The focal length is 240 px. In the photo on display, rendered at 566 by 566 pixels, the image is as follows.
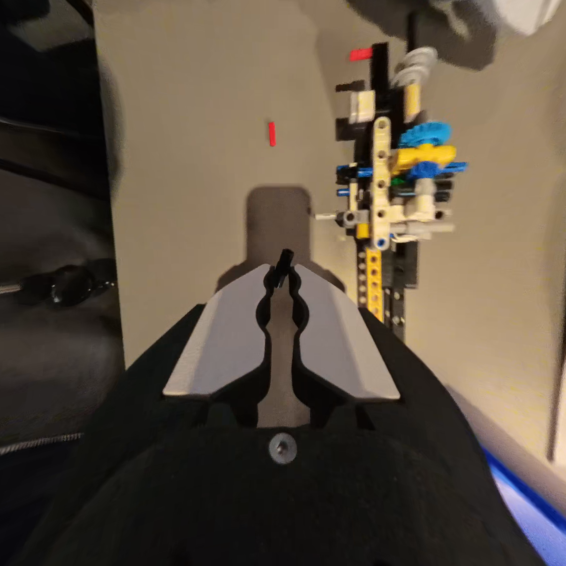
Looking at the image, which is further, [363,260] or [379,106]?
[363,260]

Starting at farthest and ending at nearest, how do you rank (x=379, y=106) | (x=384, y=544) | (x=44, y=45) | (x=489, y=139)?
(x=44, y=45), (x=489, y=139), (x=379, y=106), (x=384, y=544)

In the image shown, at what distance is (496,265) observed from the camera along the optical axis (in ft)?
0.529

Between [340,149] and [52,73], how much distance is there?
0.825 feet

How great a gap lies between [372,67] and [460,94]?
0.077 m

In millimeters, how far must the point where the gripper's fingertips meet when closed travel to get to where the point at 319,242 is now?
46

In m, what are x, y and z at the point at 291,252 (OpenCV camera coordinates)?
(0.005, -0.018, 0.138)

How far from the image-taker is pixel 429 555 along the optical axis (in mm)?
38

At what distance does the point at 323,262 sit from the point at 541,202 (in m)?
0.147

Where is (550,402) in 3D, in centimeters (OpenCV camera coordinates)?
(18.1, 8.1, 16.1)

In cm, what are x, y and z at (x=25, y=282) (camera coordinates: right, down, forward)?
(-17.7, -0.1, 16.3)

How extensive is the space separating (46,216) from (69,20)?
0.656 meters

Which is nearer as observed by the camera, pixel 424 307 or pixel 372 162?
pixel 372 162

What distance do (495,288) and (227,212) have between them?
19.7 centimetres

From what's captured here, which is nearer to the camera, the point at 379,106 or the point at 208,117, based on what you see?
the point at 379,106

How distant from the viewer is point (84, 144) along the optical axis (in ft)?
0.703

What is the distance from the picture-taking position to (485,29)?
0.156m

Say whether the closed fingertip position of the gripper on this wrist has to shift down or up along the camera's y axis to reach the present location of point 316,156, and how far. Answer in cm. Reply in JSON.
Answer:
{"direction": "up", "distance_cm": 8.3}

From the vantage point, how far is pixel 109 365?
206 mm

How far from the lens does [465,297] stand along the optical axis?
0.164 metres

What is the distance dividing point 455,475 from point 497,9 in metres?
0.202

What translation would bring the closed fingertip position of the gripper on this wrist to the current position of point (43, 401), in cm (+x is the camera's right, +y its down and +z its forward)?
(-16.6, 9.1, 2.1)

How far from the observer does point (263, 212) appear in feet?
0.584

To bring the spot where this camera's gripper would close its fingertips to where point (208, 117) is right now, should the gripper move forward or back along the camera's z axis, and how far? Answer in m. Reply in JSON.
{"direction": "forward", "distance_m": 0.035}

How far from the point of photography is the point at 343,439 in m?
0.051

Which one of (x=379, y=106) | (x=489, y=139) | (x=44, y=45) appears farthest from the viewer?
(x=44, y=45)

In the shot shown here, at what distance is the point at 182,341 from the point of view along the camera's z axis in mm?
78
